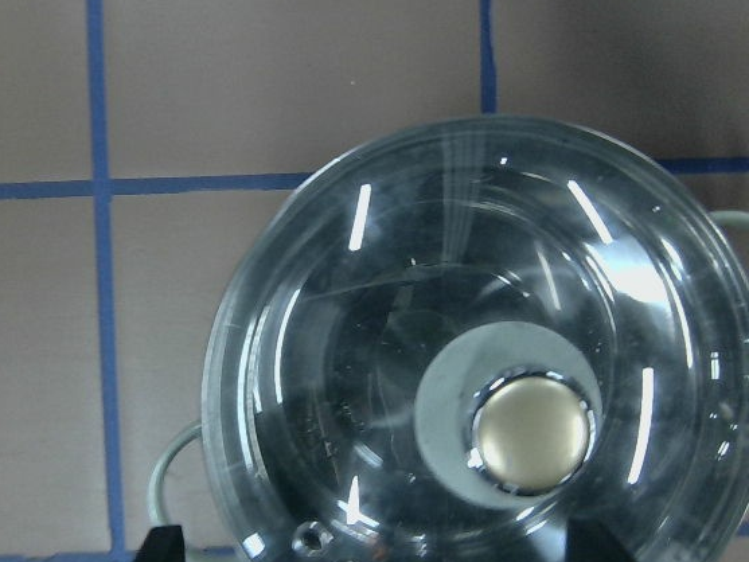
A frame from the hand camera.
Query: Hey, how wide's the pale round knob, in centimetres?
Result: Roughly 3.9 centimeters
